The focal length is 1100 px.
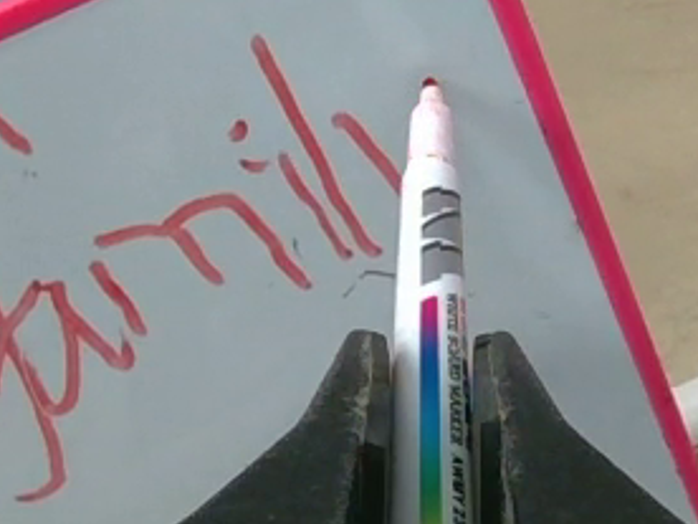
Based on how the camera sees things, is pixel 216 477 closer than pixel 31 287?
No

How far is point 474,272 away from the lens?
9.15 inches

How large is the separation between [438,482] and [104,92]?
12.4 centimetres

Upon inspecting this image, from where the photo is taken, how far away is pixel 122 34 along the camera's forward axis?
8.07 inches

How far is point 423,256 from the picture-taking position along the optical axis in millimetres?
160

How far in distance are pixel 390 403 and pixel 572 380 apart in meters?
0.133

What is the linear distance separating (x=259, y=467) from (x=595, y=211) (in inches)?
5.63

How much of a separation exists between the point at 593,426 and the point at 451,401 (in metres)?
0.138

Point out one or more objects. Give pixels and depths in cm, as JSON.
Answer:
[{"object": "whiteboard", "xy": [140, 49], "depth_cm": 20.7}]

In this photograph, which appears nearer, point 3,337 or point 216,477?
point 3,337

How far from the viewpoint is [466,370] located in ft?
0.455

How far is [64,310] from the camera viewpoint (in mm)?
236

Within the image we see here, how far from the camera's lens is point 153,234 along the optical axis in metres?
0.227

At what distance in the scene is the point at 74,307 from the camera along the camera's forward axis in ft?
0.772

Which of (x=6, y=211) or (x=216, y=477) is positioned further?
(x=216, y=477)

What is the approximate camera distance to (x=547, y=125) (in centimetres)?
21.5

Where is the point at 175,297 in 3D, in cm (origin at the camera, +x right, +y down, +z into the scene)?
(-3.6, 0.7, 23.5)

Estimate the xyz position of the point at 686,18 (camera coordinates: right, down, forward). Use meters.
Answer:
(0.167, -0.120, 0.529)
